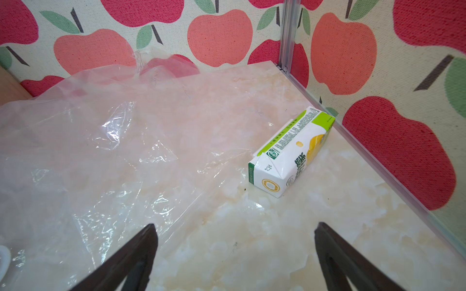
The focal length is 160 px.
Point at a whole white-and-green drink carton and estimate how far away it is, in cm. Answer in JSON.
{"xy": [293, 153], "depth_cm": 20.2}
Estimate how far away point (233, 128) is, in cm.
31.2
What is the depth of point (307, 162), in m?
0.22
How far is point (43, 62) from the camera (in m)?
0.42
